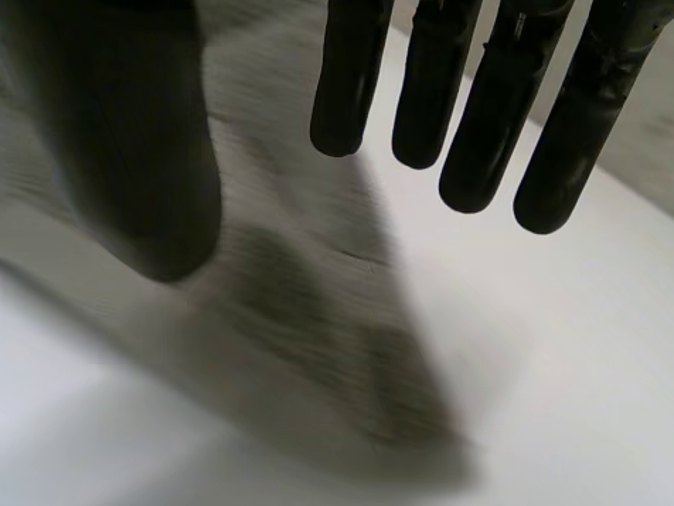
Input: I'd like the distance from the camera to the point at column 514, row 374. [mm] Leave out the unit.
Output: 244
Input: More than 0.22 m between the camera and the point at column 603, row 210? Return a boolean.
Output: True
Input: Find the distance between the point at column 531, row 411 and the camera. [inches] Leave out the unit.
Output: 9.0
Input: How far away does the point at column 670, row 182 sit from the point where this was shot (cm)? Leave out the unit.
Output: 56.8
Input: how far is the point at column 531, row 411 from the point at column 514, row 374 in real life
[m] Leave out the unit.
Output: 0.020
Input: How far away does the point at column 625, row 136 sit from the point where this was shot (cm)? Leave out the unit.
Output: 58.5
